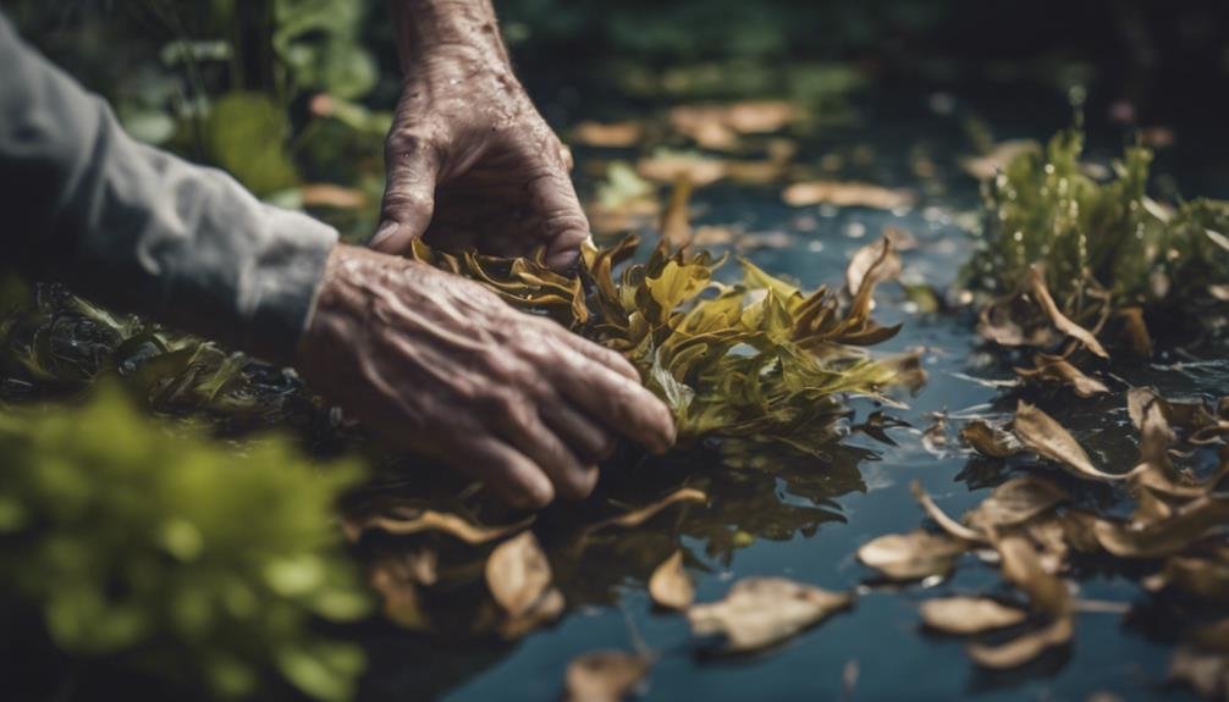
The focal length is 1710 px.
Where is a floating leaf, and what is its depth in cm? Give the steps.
Position in the image: (765, 612)
Opposite edges: (690, 624), (852, 598)
Span in the image = sqrt((852 - 690)^2 + (624 - 598)^2) = 164 px
Real span: about 6.6 cm
Depth = focal length * real span / span in the image = 1710 * 6.6 / 164 = 68.8 cm
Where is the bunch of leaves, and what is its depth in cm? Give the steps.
Position in the image: (715, 335)
Opposite edges: (413, 254), (918, 383)
Span in the image = sqrt((918 - 413)^2 + (383 - 254)^2) = 521 px
Real span: about 24.7 cm
Depth = focal length * real span / span in the image = 1710 * 24.7 / 521 = 81.1 cm
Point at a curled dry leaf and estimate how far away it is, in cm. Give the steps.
Position in the image: (430, 524)
Opposite edges: (342, 521), (527, 526)
Span in the image = sqrt((527 - 342)^2 + (526 - 521)^2) = 185 px
Real span: about 7.7 cm
Depth = focal length * real span / span in the image = 1710 * 7.7 / 185 = 71.2 cm
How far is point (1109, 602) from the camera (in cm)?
69.7
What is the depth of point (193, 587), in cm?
60.5
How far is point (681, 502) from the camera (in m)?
0.77
